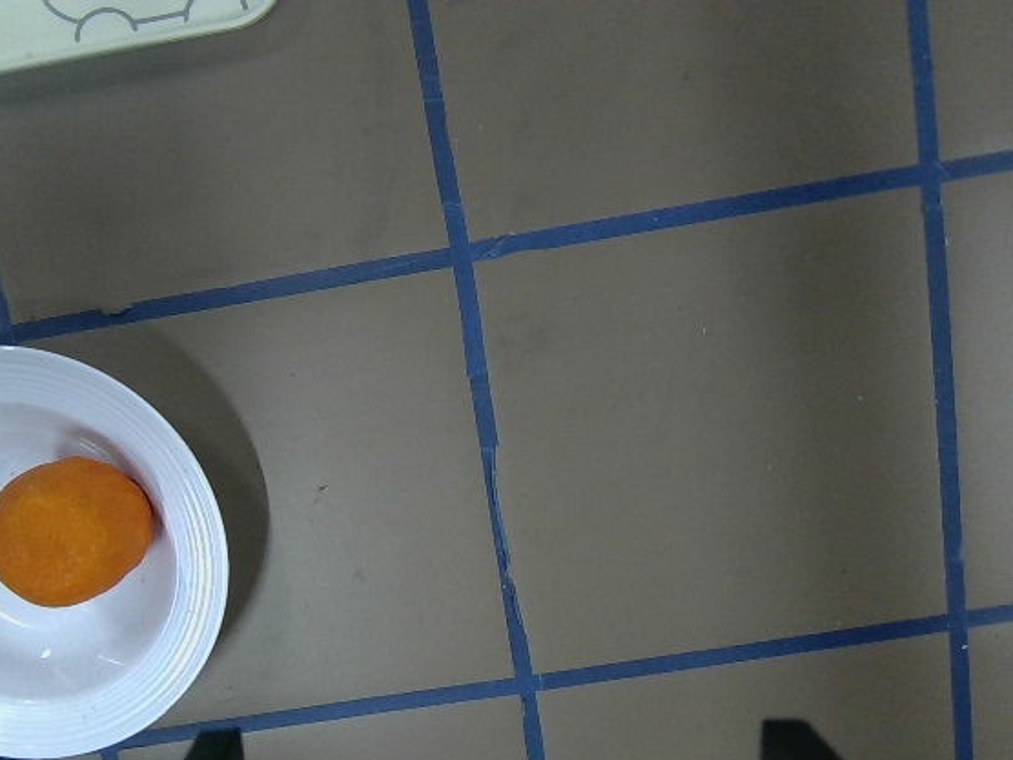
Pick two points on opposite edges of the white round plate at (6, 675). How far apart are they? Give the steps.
Actual size ≈ 22.2 cm
Edge pixels: (37, 350), (37, 757)
Apparent size = 757 - 350 = 407 px
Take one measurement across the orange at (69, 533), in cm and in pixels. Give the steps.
Actual size ≈ 6.9 cm
Edge pixels: (36, 466), (100, 593)
Apparent size = √((100 - 36)² + (593 - 466)²) = 142 px
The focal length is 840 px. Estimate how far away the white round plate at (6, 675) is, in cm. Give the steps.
Depth = focal length · actual size / apparent size = 840 · 22.2 / 407 = 45.8 cm
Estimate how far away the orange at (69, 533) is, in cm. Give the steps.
Depth = focal length · actual size / apparent size = 840 · 6.9 / 142 = 40.8 cm
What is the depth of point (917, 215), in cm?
42.7
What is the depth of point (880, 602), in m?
0.462
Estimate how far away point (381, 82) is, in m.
0.423
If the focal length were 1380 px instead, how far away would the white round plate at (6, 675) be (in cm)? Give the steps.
Depth = focal length · actual size / apparent size = 1380 · 22.2 / 407 = 75.3 cm
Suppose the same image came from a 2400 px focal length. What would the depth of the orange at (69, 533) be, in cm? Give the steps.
Depth = focal length · actual size / apparent size = 2400 · 6.9 / 142 = 116.6 cm
